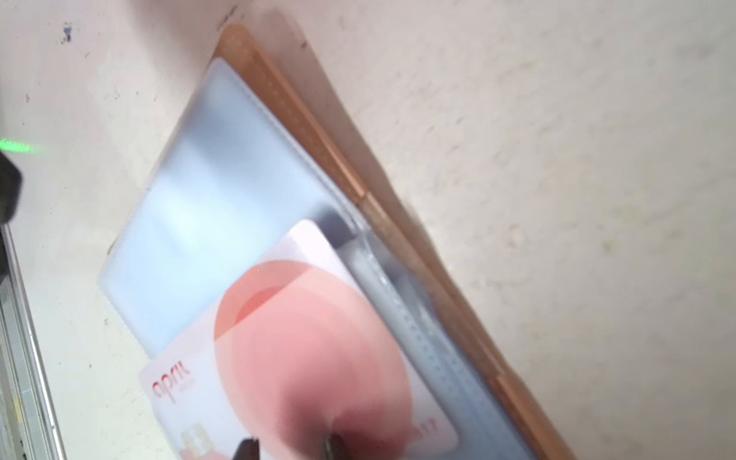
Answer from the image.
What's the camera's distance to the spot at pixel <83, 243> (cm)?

approx. 16.5 centimeters

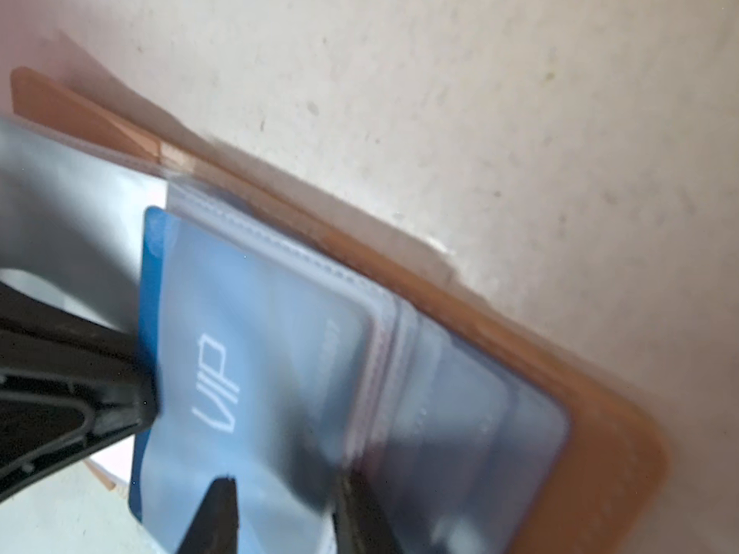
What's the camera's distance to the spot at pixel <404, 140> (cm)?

approx. 8.2 centimeters

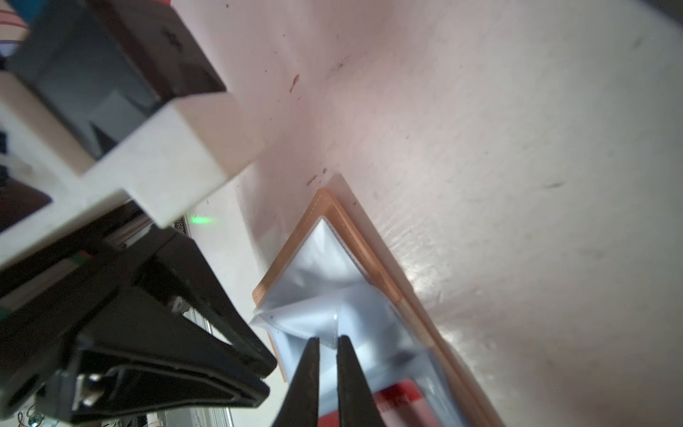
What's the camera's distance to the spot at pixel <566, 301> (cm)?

approx. 6.2 centimeters

